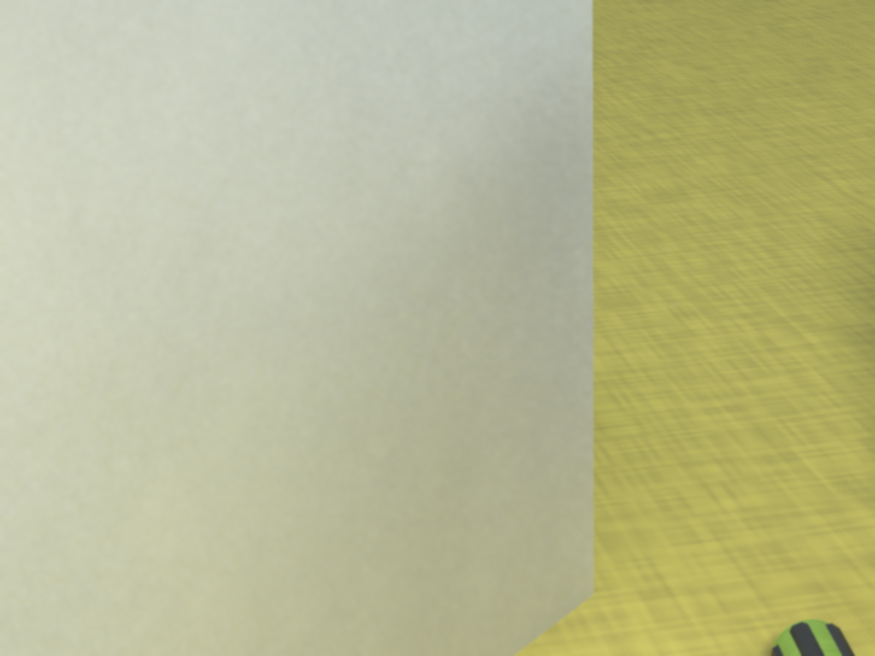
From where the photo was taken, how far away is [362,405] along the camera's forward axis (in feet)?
1.265

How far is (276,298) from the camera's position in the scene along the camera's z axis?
354mm

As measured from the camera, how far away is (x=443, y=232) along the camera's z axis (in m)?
0.397

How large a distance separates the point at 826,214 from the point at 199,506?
55.7cm

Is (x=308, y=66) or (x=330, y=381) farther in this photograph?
(x=330, y=381)

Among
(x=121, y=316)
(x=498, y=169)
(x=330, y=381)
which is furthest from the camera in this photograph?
(x=498, y=169)

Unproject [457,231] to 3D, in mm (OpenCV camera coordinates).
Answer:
(5, -24, 402)

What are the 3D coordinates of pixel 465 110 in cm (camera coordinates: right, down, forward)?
(0.7, -5.3, 39.4)

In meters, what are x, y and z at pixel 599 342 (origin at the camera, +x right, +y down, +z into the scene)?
(0.068, 0.006, 0.684)

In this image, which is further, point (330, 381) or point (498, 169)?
point (498, 169)

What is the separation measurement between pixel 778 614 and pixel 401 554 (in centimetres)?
13.2

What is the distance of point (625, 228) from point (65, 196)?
550mm

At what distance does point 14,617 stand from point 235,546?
5.9cm

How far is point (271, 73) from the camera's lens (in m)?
0.339

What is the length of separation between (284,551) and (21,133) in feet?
0.409

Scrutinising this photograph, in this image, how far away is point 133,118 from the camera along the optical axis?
0.312 metres

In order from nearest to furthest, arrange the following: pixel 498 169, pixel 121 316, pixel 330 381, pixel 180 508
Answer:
1. pixel 121 316
2. pixel 180 508
3. pixel 330 381
4. pixel 498 169

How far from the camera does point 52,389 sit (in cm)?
31.0

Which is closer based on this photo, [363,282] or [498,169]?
[363,282]

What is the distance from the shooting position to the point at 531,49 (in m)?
0.411

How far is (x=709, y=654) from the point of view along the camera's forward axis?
46.0 centimetres

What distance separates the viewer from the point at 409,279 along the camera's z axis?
39.0 cm

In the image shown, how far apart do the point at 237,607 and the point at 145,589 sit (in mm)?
30
